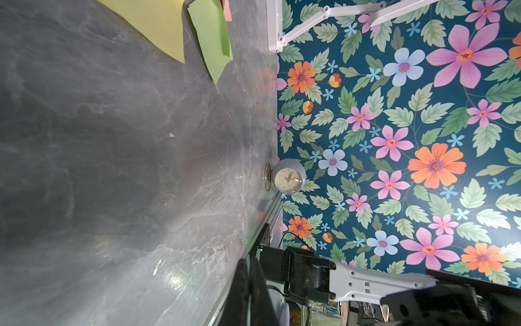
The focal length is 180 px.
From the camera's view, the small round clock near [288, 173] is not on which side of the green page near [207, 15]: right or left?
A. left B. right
A
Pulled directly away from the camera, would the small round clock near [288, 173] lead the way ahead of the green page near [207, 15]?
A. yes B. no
A
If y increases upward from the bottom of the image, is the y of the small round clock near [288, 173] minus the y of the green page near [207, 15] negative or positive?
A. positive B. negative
B
